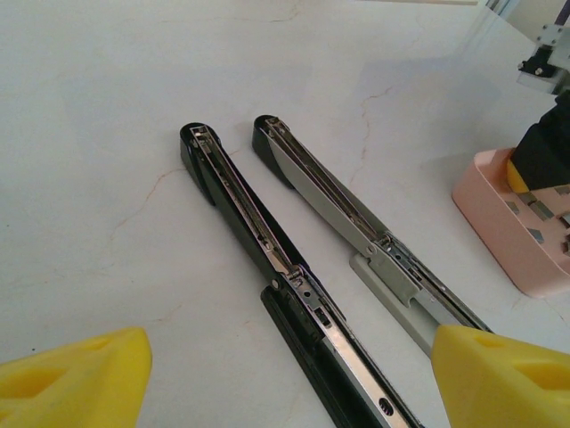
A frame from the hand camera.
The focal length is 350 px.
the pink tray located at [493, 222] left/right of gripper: right
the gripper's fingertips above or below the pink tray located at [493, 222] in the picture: below
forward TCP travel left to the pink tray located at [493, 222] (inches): 7
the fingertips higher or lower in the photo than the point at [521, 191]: lower
